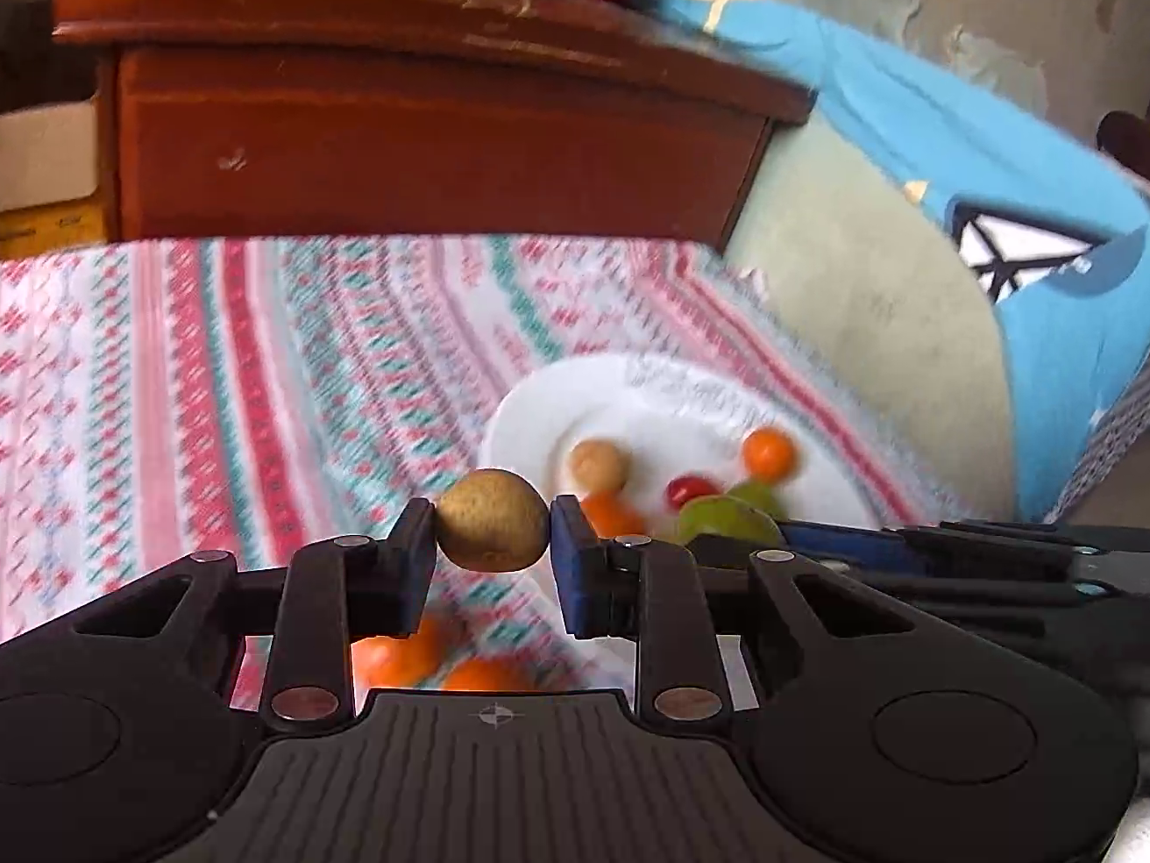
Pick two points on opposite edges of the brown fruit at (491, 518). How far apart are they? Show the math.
Physical size ≈ 2.4 cm
Edge pixels: (491, 469), (491, 573)
Size in pixels = 573 - 469 = 104 px
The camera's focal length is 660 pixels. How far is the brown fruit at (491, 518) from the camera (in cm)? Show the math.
Depth = focal length · physical size / size in pixels = 660 · 2.4 / 104 = 15.2 cm
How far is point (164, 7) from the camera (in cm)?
24.2
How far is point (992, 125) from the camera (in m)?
0.31
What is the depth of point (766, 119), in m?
0.45
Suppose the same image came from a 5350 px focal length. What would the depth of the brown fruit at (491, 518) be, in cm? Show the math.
Depth = focal length · physical size / size in pixels = 5350 · 2.4 / 104 = 123.5 cm
